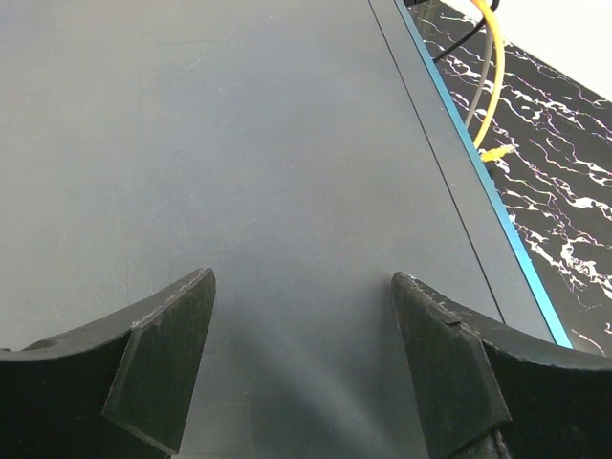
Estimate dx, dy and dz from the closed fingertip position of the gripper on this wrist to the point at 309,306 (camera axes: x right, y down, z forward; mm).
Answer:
(3, 11, 6)

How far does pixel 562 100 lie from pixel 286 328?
632 mm

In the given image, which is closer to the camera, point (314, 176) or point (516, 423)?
point (516, 423)

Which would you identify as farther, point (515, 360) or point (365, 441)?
point (365, 441)

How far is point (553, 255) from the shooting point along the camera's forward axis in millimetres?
483

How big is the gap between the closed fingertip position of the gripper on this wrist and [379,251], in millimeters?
37

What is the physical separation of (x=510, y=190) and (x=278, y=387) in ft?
1.62

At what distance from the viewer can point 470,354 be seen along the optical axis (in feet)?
0.26

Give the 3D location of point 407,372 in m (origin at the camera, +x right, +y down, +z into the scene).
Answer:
(0.038, 0.053, 0.142)

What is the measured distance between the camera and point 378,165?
0.600 feet

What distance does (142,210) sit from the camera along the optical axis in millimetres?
183

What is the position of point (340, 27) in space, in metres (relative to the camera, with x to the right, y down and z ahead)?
(0.021, -0.129, 0.232)

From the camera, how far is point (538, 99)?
0.57 meters

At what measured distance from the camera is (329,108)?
0.20m

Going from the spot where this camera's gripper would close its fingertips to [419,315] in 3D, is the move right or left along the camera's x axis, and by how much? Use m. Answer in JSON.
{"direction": "right", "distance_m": 0.037}

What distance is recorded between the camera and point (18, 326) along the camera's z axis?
16.1 centimetres

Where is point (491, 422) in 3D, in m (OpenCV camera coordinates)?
(0.036, 0.037, 0.072)

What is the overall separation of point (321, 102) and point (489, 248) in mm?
114

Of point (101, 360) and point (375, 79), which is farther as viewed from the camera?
point (375, 79)

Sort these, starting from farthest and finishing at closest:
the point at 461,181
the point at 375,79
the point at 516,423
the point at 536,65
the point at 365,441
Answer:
the point at 536,65
the point at 375,79
the point at 461,181
the point at 365,441
the point at 516,423

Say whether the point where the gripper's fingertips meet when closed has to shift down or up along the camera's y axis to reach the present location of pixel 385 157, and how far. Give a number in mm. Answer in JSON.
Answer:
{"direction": "up", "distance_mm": 57}

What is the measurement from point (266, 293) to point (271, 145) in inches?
3.12

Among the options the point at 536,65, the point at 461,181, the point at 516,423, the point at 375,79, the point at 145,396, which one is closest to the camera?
the point at 516,423

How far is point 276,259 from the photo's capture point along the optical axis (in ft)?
0.54

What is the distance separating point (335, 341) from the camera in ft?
0.48

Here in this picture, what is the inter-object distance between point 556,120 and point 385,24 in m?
0.47

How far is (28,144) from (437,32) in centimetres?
64.8
